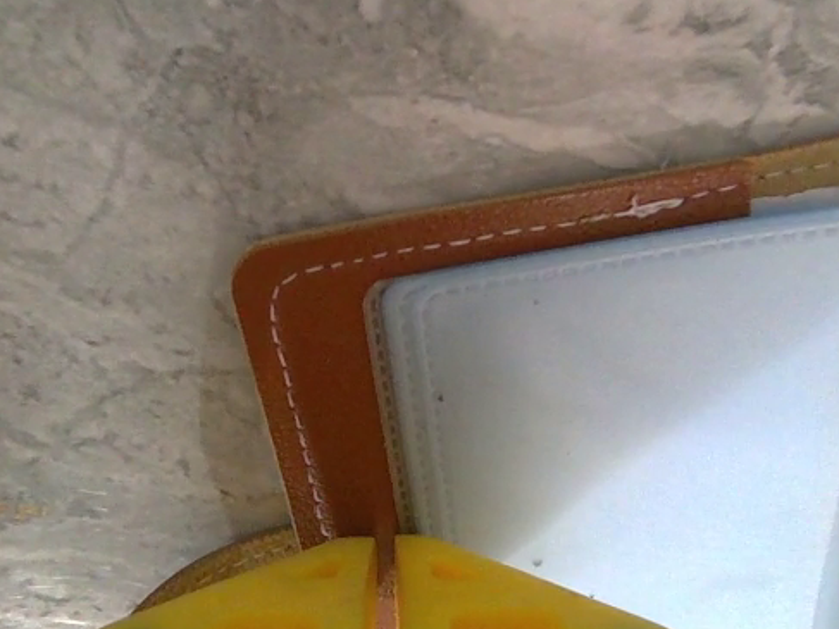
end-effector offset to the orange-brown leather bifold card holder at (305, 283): 9 mm to the left, 43 mm up, 1 mm back.
